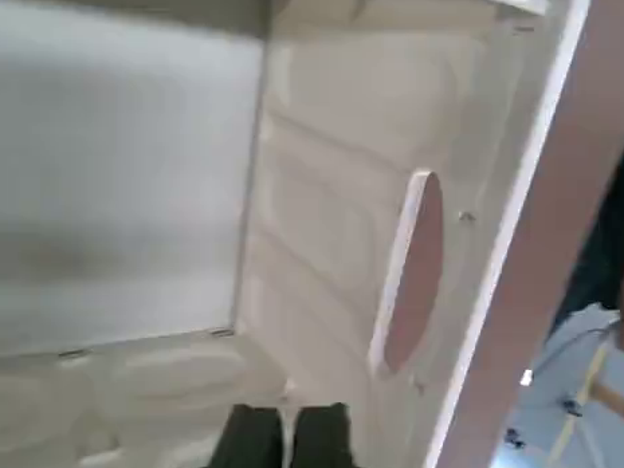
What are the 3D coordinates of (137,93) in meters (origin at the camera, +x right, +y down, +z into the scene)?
(-0.100, -0.080, 0.305)

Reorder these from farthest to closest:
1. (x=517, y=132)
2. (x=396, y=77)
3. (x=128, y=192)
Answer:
1. (x=128, y=192)
2. (x=396, y=77)
3. (x=517, y=132)

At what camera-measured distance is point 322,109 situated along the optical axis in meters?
0.309

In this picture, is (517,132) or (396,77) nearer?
(517,132)

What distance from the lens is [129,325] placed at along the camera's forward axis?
35.4 cm

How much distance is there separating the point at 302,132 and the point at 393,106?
83 mm

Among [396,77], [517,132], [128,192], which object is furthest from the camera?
[128,192]

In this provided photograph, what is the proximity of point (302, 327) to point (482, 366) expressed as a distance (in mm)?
410

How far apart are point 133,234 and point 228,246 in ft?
0.221

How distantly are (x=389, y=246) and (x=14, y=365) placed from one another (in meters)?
0.250

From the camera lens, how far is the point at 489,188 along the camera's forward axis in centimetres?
21.0

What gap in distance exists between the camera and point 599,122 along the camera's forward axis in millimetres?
588

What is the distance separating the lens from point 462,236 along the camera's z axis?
0.223m

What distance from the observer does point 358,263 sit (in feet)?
0.949

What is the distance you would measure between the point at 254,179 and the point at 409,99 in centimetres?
14.7

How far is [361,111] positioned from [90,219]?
174 mm

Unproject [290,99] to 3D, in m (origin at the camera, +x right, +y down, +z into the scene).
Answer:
(-0.013, -0.085, 0.335)

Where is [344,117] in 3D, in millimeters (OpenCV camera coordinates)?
(18, -64, 293)

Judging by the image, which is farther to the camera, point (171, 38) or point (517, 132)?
point (171, 38)

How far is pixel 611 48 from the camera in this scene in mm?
550

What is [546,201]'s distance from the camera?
597mm

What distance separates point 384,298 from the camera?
0.271 metres

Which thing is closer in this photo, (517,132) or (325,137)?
(517,132)
